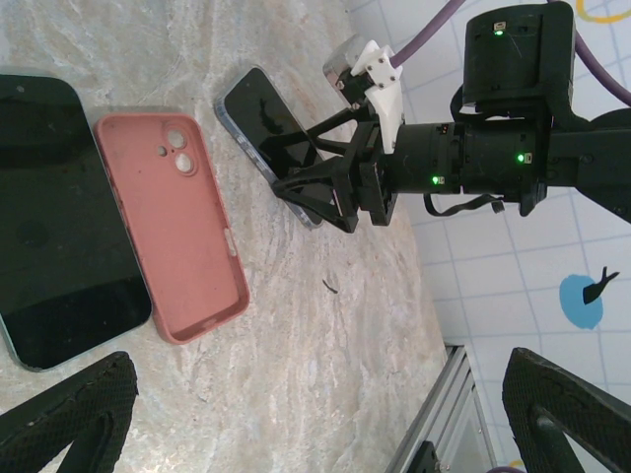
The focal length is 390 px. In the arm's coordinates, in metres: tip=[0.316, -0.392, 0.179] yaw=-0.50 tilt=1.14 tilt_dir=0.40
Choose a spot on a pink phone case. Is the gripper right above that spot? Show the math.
Pink phone case: pixel (154, 152)
Spot straight below the gripper: (58, 368)
Gap right in the picture ≈ 0.034 m
Gap up in the picture ≈ 0.137 m
Picture right, in the arm's axes = (cos(yaw), sin(yaw)) = (cos(-0.50), sin(-0.50)) = (0.878, -0.479)
Picture up, in the arm's axes = (-sin(yaw), cos(yaw)) = (0.479, 0.878)
Move = gap right × picture right + gap up × picture up = 0.034 × (0.878, -0.479) + 0.137 × (0.479, 0.878) = (0.095, 0.104) m
Target = tip + move = (0.316, -0.392) + (0.095, 0.104) = (0.411, -0.288) m
Distance to move = √(0.095² + 0.104²) = 0.141 m
Lined up (within 0.02 m)? 0.141 ≥ 0.02, so no
